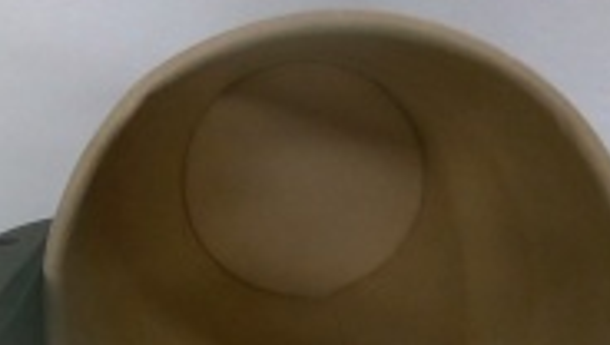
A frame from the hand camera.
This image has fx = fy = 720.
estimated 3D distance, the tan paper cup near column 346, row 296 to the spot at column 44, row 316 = 0.104 m.
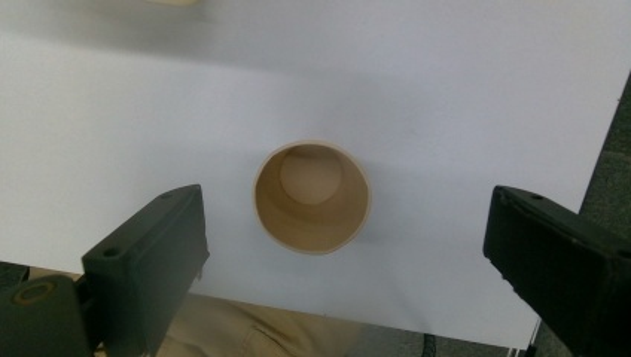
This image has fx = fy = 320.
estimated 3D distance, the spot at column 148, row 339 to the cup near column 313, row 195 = 0.224 m.
